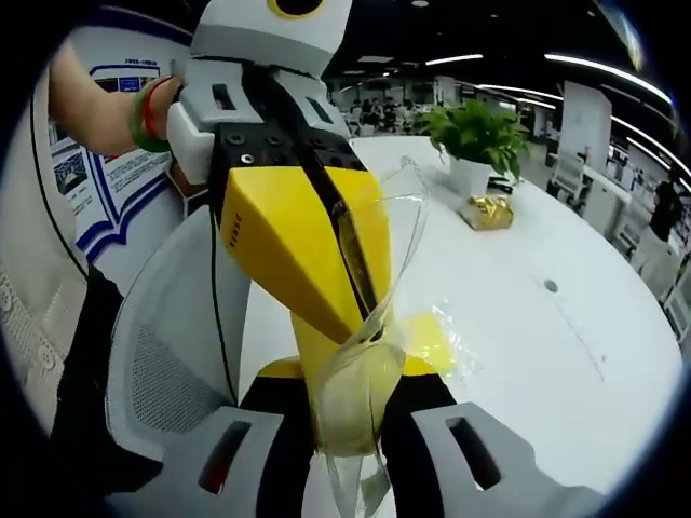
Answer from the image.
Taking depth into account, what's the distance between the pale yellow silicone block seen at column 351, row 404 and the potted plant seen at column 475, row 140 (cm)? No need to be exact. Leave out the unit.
71

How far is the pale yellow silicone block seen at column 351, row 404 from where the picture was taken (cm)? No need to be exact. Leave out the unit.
6

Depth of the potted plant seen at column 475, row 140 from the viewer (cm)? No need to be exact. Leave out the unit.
53

